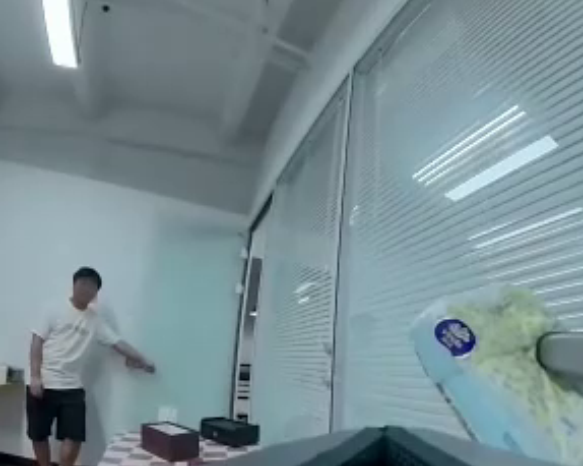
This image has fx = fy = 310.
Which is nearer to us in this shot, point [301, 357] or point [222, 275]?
Point [301, 357]
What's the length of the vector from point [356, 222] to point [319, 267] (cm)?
31.2cm
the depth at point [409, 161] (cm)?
78.5cm
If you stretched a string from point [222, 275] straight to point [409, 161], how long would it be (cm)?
240.7cm
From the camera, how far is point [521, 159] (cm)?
45.0cm
